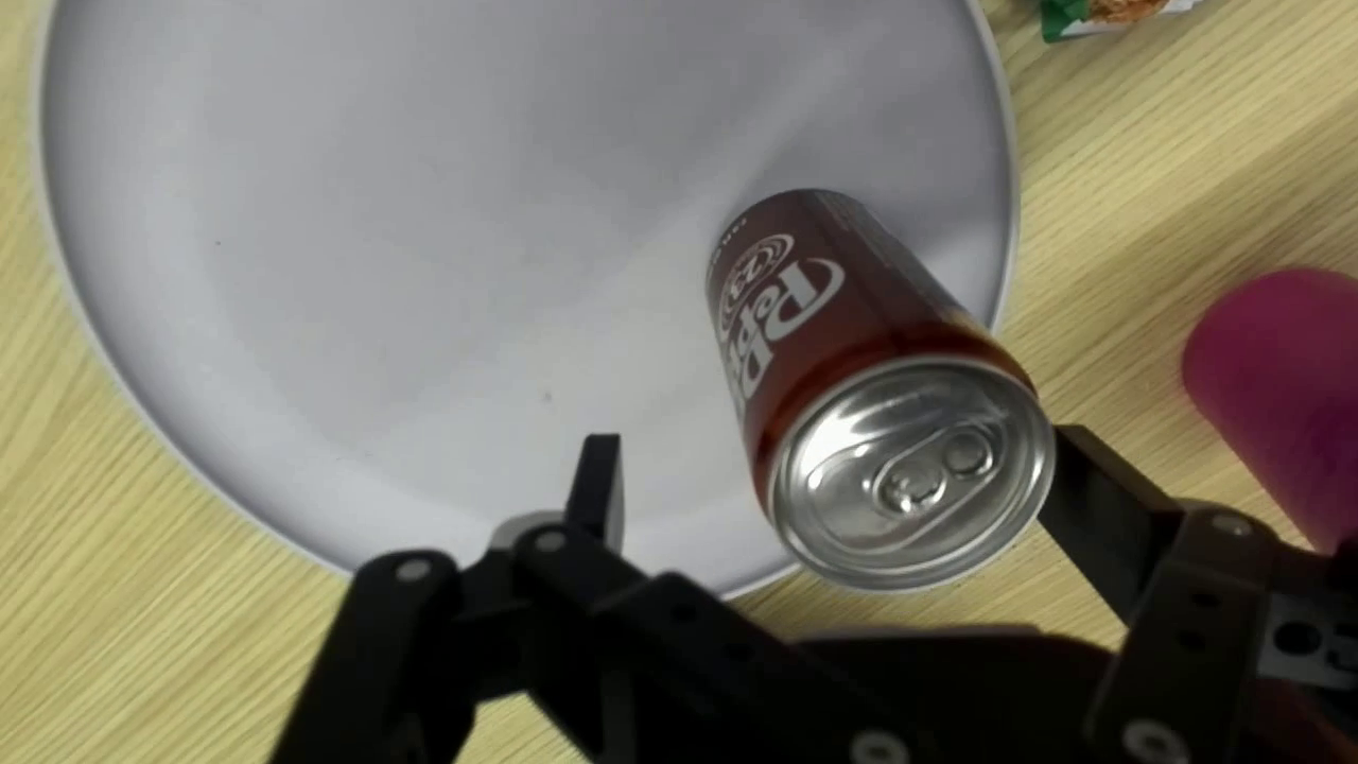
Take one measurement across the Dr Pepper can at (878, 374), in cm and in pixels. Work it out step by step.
Real span: about 5.3 cm
Edges: (756, 492), (955, 301)
Apparent span = sqrt((955 - 756)^2 + (492 - 301)^2) = 276 px
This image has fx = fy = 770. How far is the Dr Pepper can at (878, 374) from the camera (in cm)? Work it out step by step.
Depth = focal length * real span / apparent span = 770 * 5.3 / 276 = 14.8 cm
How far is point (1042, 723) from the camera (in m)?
0.080
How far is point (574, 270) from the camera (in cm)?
23.1
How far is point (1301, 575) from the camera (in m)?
0.110
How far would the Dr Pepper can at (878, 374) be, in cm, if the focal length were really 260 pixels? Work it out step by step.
Depth = focal length * real span / apparent span = 260 * 5.3 / 276 = 5.0 cm
